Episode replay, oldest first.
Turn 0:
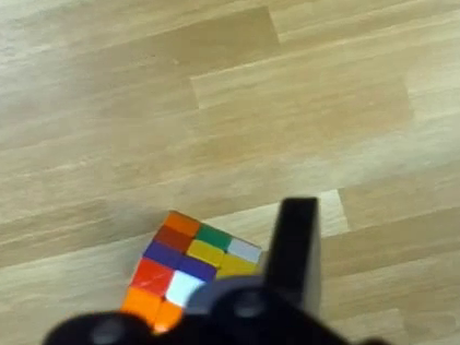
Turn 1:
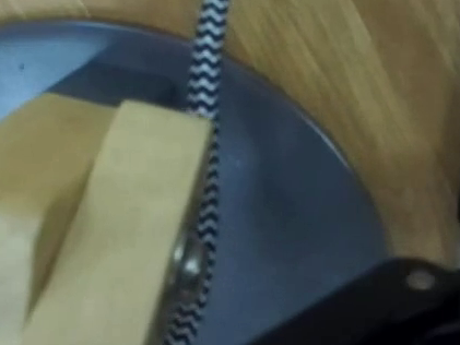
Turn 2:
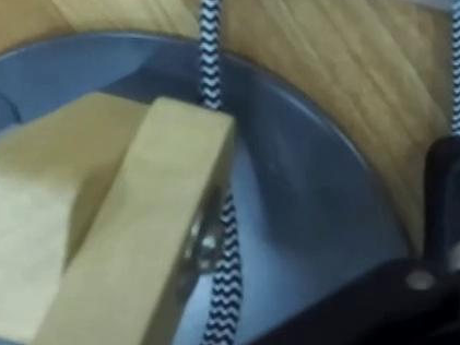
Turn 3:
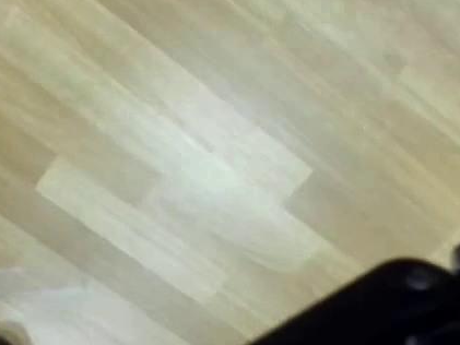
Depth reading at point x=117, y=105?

39.5 cm

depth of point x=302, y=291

42.5 cm

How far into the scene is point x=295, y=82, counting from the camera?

36.5 cm

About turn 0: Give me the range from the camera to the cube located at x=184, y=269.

42.5 cm

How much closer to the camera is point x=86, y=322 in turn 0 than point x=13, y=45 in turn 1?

6.6 cm

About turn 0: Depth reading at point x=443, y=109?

41.8 cm

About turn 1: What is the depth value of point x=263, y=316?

19.1 cm

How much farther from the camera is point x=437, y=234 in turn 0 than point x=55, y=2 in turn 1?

26.3 cm

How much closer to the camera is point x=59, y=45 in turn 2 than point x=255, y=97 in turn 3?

17.2 cm

